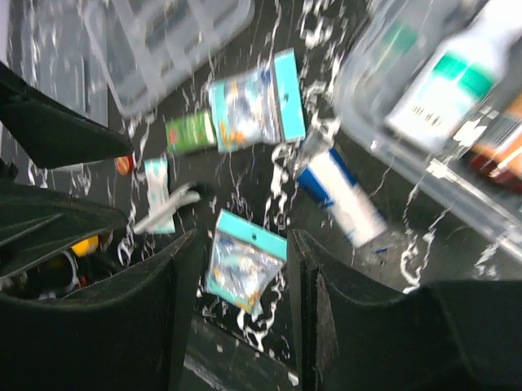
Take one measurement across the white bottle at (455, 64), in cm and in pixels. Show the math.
Real span ≈ 4.2 cm
Endpoints: (437, 49), (488, 91)
Span in the image = sqrt((488 - 437)^2 + (91 - 49)^2) = 66 px
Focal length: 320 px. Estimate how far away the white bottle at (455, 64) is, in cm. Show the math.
Distance = focal length * real span / span in the image = 320 * 4.2 / 66 = 20.4 cm
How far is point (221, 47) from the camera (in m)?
0.336
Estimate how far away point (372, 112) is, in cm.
26.7
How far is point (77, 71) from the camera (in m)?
0.460
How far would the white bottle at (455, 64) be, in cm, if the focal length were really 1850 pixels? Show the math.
Distance = focal length * real span / span in the image = 1850 * 4.2 / 66 = 117.7 cm
